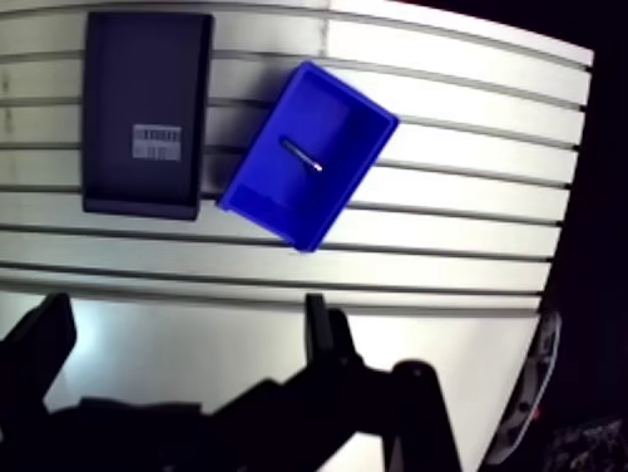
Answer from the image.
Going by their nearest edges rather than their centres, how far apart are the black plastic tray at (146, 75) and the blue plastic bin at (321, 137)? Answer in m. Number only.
0.027
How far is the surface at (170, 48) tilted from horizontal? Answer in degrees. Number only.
0
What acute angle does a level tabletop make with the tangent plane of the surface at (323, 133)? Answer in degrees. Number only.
1
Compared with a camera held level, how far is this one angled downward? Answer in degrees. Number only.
68
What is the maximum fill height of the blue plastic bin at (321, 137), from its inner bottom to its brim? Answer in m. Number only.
0.073
